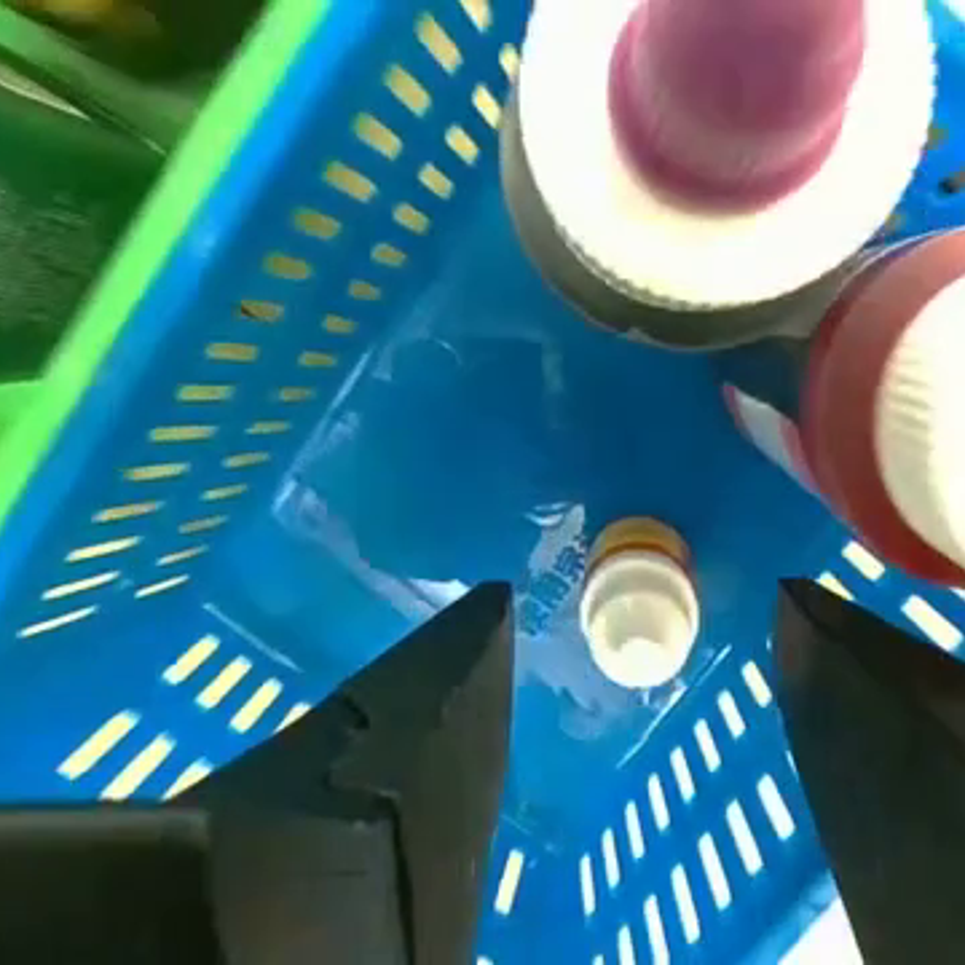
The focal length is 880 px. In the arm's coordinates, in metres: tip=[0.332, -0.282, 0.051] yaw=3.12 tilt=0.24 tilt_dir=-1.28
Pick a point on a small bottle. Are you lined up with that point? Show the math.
Small bottle: pixel (641, 617)
Spot straight below the gripper: (662, 580)
Gap right in the image ≈ -0.003 m
Gap up in the image ≈ -0.005 m
Image right, in the arm's axes = (cos(yaw), sin(yaw)) = (cos(3.12), sin(3.12)) = (-1.000, 0.022)
Image up, in the arm's axes = (-sin(yaw), cos(yaw)) = (-0.022, -1.000)
Move = gap right × image right + gap up × image up = -0.003 × (-1.000, 0.022) + (-0.005) × (-0.022, -1.000) = (0.003, 0.005) m
New position = tip + move = (0.332, -0.282) + (0.003, 0.005) = (0.335, -0.277) m
Length of the move = √(0.003² + 0.005²) = 0.006 m
Lined up (within 0.02 m)? 0.006 < 0.02, so yes
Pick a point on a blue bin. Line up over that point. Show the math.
Blue bin: pixel (360, 438)
Spot straight below the gripper: (662, 580)
Gap right in the image ≈ -0.055 m
Gap up in the image ≈ 0.019 m
Image right, in the arm's axes = (cos(yaw), sin(yaw)) = (cos(3.12), sin(3.12)) = (-1.000, 0.022)
Image up, in the arm's axes = (-sin(yaw), cos(yaw)) = (-0.022, -1.000)
Move = gap right × image right + gap up × image up = -0.055 × (-1.000, 0.022) + 0.019 × (-0.022, -1.000) = (0.055, -0.020) m
New position = tip + move = (0.332, -0.282) + (0.055, -0.020) = (0.387, -0.302) m
Length of the move = √(0.055² + (-0.020)²) = 0.059 m
Lined up before moving (within 0.02 m)? 0.059 ≥ 0.02, so no
